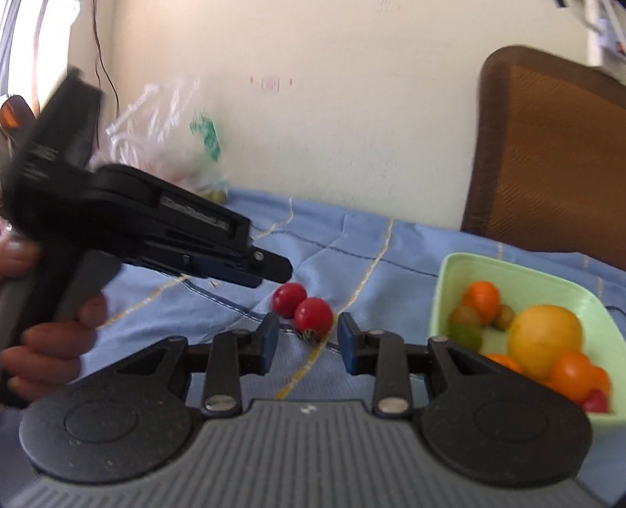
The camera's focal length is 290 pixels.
[request] Tell me which of the point at 123,183 and the point at 315,417 is more distant from the lens.
[reply] The point at 123,183 is deeper.
[request] The point at 347,287 is how far from the camera? Roughly is fine.
[reply] It's 28 centimeters away.
[request] Which of the point at 427,90 and the point at 317,340 is at the front, depth-wise?
[reply] The point at 317,340 is closest.
[request] Which of the point at 246,132 and the point at 391,102 is the camera farther from?
[reply] The point at 246,132 is the more distant one.
